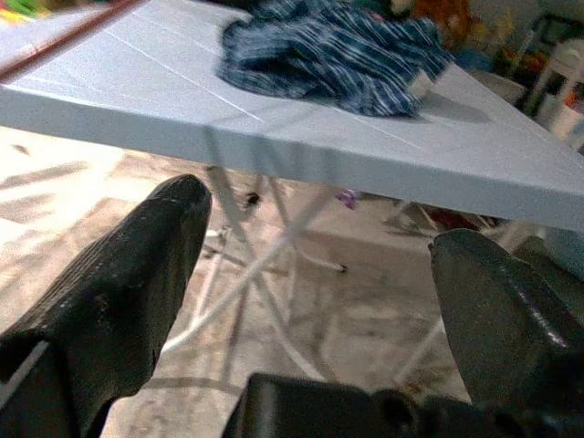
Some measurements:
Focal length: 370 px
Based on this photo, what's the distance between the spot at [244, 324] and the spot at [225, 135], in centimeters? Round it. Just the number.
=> 78
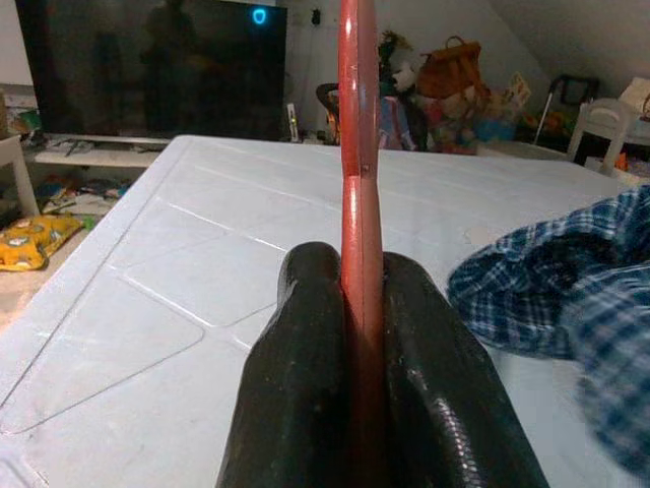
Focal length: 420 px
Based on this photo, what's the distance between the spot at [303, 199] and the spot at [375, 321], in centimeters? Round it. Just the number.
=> 42
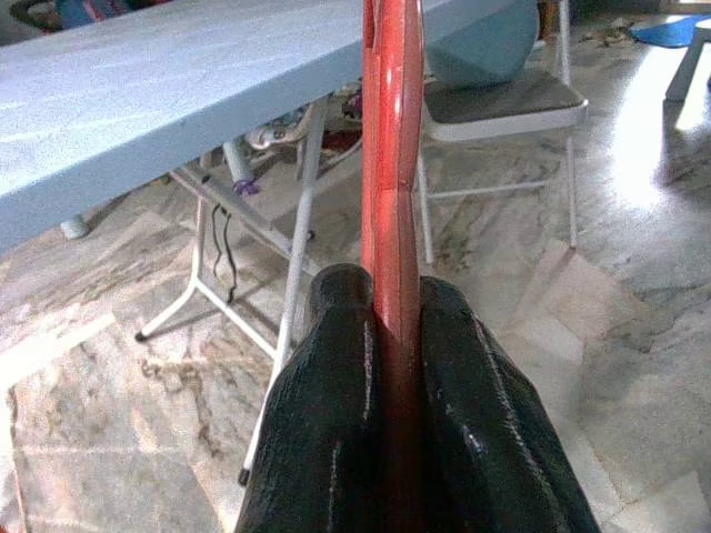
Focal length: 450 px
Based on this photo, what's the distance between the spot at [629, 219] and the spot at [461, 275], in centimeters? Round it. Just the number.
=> 54
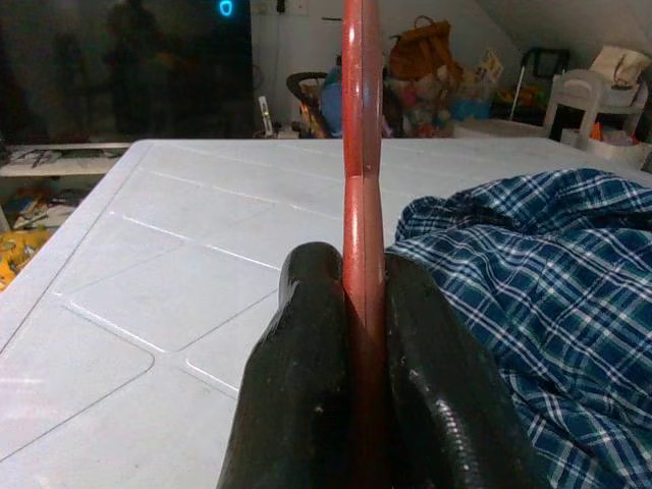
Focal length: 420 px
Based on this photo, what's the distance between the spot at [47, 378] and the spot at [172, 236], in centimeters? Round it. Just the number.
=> 18
